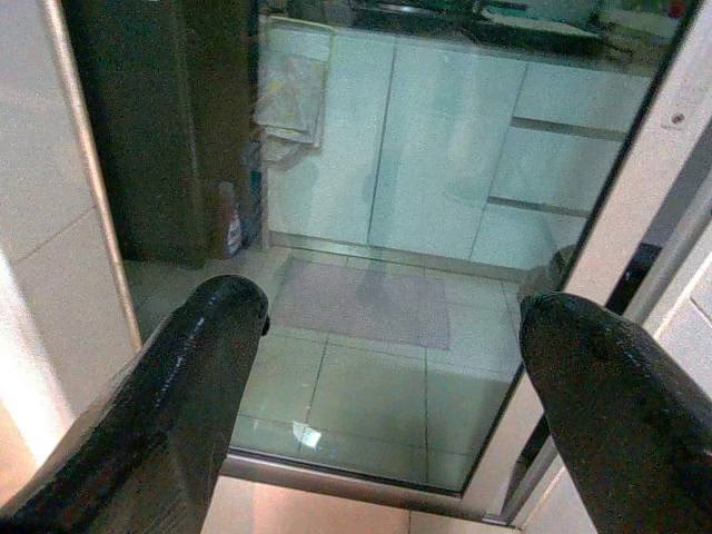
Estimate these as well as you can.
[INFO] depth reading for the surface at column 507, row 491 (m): 0.770
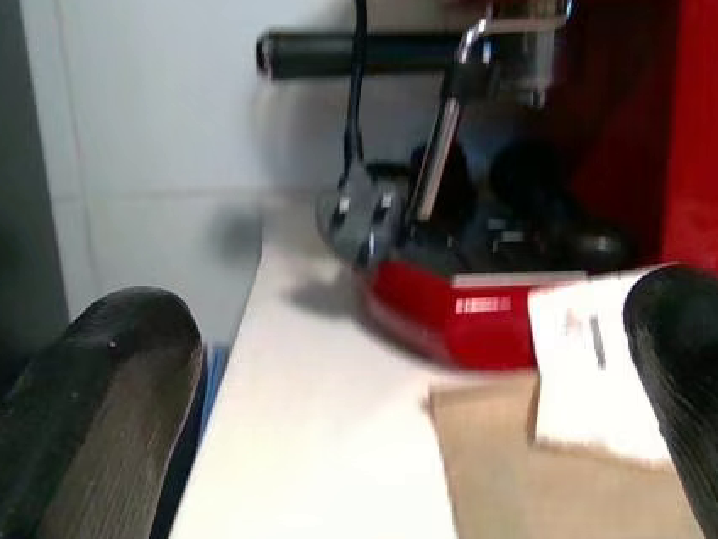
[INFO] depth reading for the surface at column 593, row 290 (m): 0.310
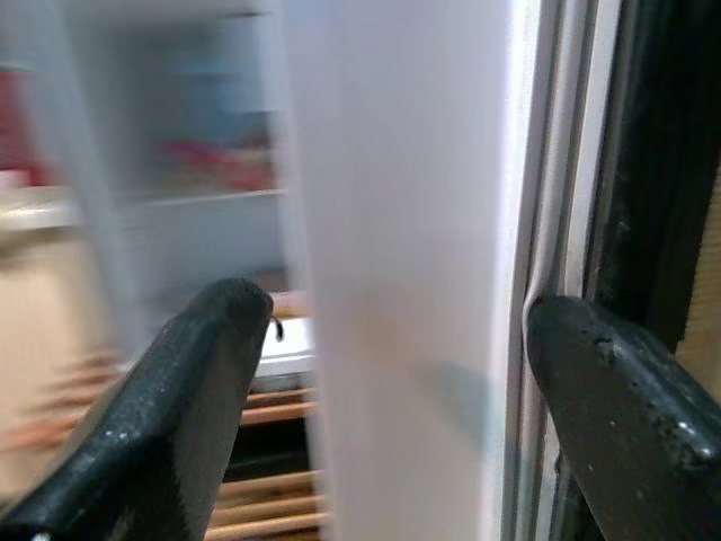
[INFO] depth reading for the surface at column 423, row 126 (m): 0.102
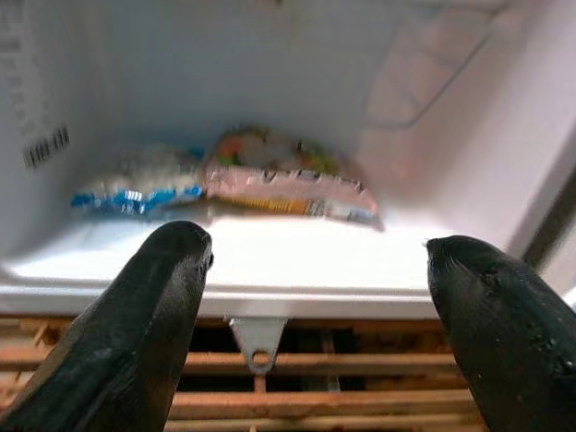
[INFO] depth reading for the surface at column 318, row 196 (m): 0.308
